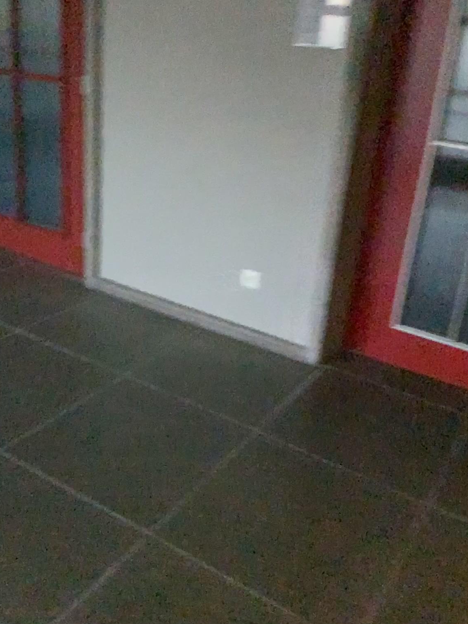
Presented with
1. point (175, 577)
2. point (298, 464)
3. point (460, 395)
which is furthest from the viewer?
point (460, 395)

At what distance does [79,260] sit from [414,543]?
2.39 metres

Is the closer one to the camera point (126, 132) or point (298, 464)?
point (298, 464)

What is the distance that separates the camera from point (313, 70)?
2.75 meters

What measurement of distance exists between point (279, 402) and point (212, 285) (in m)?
0.81

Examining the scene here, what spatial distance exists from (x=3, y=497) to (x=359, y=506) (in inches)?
46.1

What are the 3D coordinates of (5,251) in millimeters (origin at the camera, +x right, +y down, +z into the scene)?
(-1436, -379, 4063)

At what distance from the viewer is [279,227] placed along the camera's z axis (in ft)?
10.0

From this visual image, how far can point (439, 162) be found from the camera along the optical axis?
2.89 m

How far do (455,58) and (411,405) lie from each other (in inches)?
57.9

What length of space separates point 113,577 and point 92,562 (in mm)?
91

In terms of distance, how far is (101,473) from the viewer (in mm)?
2267

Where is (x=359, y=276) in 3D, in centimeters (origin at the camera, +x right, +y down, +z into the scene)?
(60, -17, 311)

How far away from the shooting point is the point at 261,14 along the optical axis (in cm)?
276

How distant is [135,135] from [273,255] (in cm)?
97

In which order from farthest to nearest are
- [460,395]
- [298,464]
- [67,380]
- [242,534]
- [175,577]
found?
1. [460,395]
2. [67,380]
3. [298,464]
4. [242,534]
5. [175,577]

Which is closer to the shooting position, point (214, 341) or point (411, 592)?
point (411, 592)

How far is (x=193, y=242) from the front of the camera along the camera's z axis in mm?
3326

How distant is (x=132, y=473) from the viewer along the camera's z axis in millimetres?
2290

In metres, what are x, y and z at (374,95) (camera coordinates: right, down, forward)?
(0.61, -0.94, 2.81)

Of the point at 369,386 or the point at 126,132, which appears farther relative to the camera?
the point at 126,132

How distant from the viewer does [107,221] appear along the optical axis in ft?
12.0

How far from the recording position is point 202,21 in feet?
9.56
